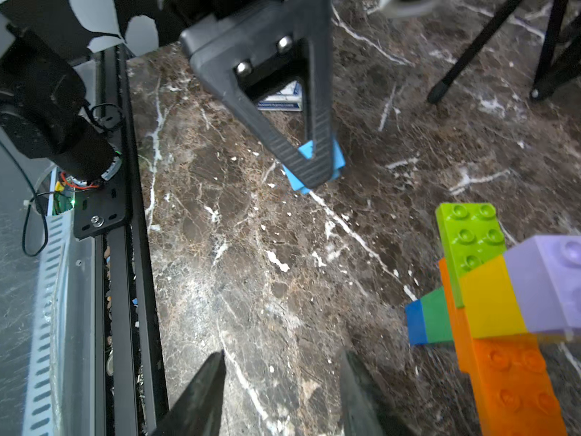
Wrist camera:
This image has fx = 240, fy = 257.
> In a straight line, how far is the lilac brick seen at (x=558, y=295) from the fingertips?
102 mm.
